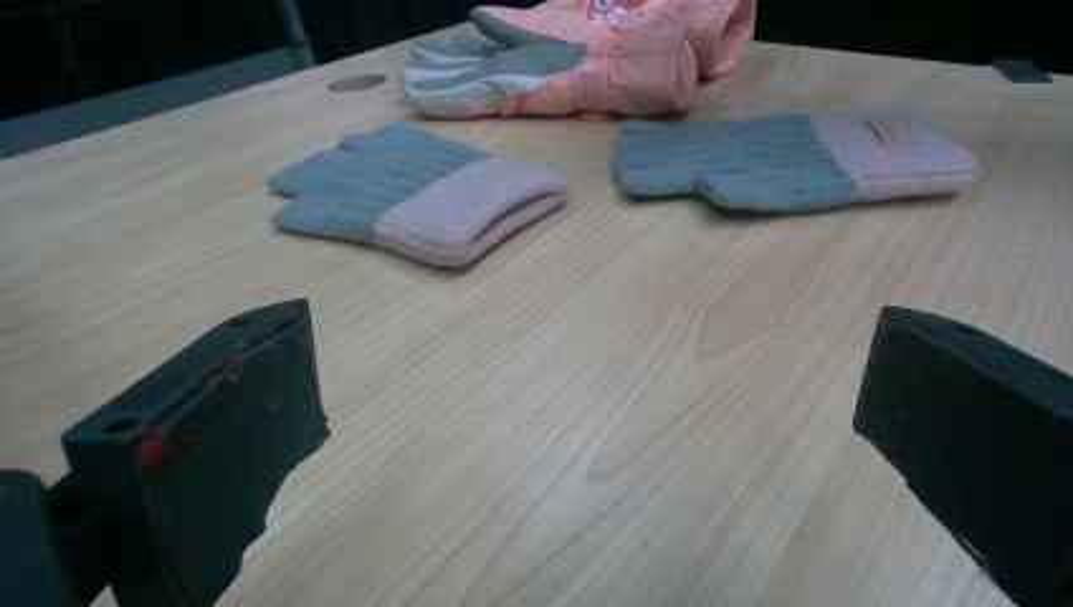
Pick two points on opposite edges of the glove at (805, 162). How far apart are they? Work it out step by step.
Real span ≈ 15.8 cm
Edges: (613, 169), (975, 157)
Span in the image = √((975 − 613)² + (169 − 157)²) = 362 px
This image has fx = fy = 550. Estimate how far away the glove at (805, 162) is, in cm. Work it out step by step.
Distance from the camera = focal length × real span ÷ span in the image = 550 × 15.8 ÷ 362 = 24.0 cm
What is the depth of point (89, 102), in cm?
129.9
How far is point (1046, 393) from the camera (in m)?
0.06
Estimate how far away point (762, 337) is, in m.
0.18
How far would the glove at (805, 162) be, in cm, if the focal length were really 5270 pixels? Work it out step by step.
Distance from the camera = focal length × real span ÷ span in the image = 5270 × 15.8 ÷ 362 = 230.0 cm
